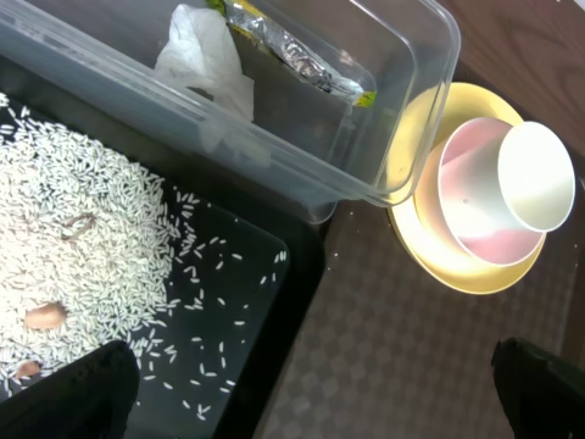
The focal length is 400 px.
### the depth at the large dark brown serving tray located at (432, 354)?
Approximately 32.5 cm

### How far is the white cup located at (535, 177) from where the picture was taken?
Approximately 27.5 cm

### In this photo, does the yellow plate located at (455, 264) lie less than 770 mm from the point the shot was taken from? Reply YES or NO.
YES

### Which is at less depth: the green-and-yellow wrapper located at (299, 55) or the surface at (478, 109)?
The green-and-yellow wrapper located at (299, 55)

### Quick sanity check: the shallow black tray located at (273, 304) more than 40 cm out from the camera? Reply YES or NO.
NO

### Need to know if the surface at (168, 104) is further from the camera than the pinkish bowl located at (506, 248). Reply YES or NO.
NO

